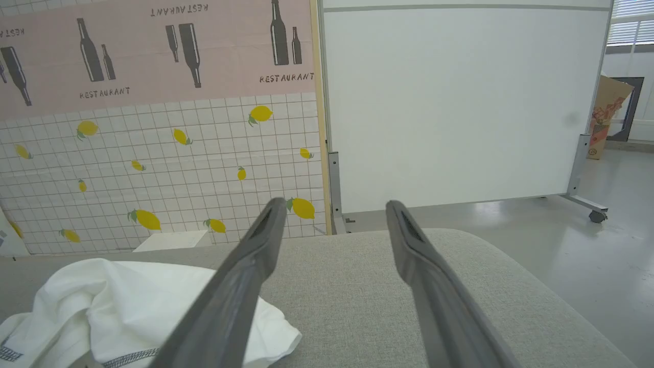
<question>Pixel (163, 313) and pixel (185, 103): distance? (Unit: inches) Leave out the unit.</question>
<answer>30</answer>
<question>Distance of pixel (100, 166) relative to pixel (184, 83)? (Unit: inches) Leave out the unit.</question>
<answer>17</answer>
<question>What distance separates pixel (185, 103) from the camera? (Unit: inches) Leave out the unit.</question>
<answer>32</answer>
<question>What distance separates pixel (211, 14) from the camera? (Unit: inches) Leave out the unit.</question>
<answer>29</answer>
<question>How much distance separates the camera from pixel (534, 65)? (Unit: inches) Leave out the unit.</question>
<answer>38</answer>
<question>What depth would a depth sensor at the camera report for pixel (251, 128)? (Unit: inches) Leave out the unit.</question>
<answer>33</answer>
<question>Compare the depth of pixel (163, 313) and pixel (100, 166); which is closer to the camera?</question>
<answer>pixel (163, 313)</answer>
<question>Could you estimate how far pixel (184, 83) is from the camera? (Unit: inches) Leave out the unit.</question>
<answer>31</answer>
